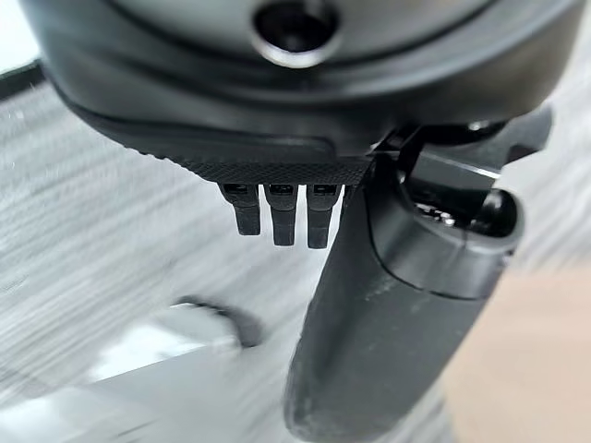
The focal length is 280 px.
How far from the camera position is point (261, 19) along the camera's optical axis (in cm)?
4.3

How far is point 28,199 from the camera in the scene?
0.48 metres

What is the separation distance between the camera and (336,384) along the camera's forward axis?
0.08m

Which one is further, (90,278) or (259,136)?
(90,278)

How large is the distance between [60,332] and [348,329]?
0.60 metres

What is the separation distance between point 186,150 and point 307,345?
2.44 inches

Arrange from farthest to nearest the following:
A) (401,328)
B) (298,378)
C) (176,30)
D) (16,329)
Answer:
1. (16,329)
2. (298,378)
3. (401,328)
4. (176,30)

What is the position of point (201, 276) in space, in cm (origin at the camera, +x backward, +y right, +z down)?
(-52.8, -20.1, 8.3)

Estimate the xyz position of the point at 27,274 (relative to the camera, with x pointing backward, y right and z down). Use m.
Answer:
(-0.465, -0.471, 0.070)

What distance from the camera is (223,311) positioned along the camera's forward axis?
528 mm

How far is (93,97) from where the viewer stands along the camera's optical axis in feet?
0.17

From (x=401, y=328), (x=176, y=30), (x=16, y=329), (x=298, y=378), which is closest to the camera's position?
(x=176, y=30)

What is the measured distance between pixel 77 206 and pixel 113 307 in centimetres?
19.1

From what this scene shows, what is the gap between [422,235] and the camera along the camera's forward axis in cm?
5.3

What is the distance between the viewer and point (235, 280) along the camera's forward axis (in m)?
0.54

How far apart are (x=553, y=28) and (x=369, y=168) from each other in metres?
0.04

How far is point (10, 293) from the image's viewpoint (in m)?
0.46

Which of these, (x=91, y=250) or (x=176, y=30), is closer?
(x=176, y=30)

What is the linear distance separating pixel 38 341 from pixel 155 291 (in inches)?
7.53

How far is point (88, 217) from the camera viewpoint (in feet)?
1.63

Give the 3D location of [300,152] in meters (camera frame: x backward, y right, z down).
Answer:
(-0.065, -0.002, -0.019)

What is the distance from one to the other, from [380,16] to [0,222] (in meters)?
0.68
